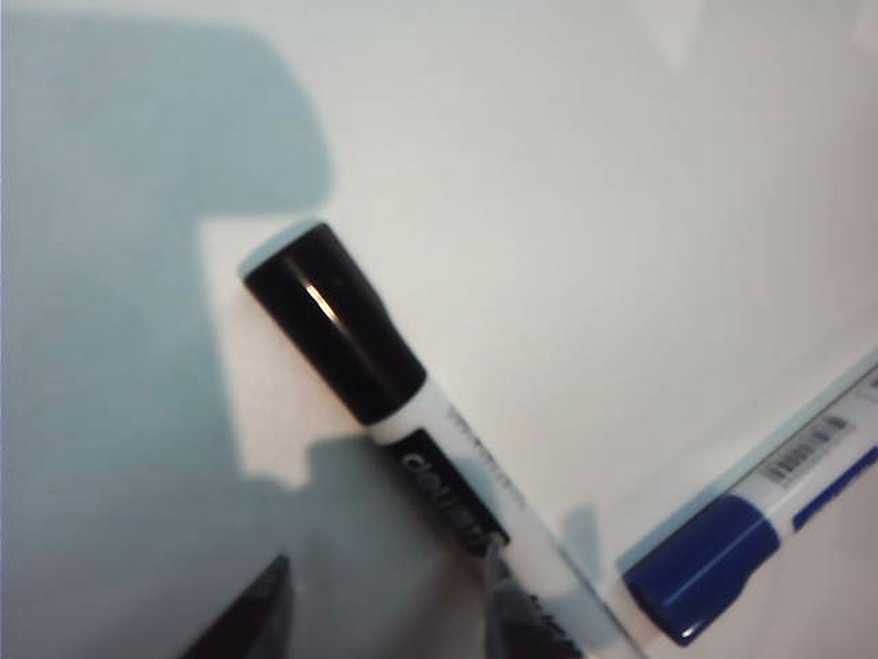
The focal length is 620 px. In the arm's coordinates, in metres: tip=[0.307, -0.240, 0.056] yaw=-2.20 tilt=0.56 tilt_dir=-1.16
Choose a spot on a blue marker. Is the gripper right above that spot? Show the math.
Blue marker: pixel (693, 575)
Going straight down, the gripper lands at: (365, 532)
Offset right in the image ≈ 0.066 m
Offset up in the image ≈ -0.011 m
Image right, in the arm's axes = (cos(yaw), sin(yaw)) = (cos(-2.20), sin(-2.20)) = (-0.589, -0.808)
Image up, in the arm's axes = (-sin(yaw), cos(yaw)) = (0.808, -0.589)
Move = offset right · image right + offset up · image up = 0.066 · (-0.589, -0.808) + (-0.011) · (0.808, -0.589) = (-0.048, -0.047) m
Target = tip + move = (0.307, -0.240) + (-0.048, -0.047) = (0.259, -0.287) m
Distance to move = √((-0.048)² + (-0.047)²) = 0.067 m
Lined up (within 0.02 m)? 0.067 ≥ 0.02, so no
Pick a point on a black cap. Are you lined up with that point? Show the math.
Black cap: pixel (312, 287)
Going straight down, the gripper lands at: (365, 532)
Offset right in the image ≈ -0.012 m
Offset up in the image ≈ 0.044 m
Image right, in the arm's axes = (cos(yaw), sin(yaw)) = (cos(-2.20), sin(-2.20)) = (-0.589, -0.808)
Image up, in the arm's axes = (-sin(yaw), cos(yaw)) = (0.808, -0.589)
Move = offset right · image right + offset up · image up = -0.012 · (-0.589, -0.808) + 0.044 · (0.808, -0.589) = (0.043, -0.016) m
Target = tip + move = (0.307, -0.240) + (0.043, -0.016) = (0.350, -0.256) m
Distance to move = √(0.043² + (-0.016)²) = 0.046 m
Lined up (within 0.02 m)? 0.046 ≥ 0.02, so no
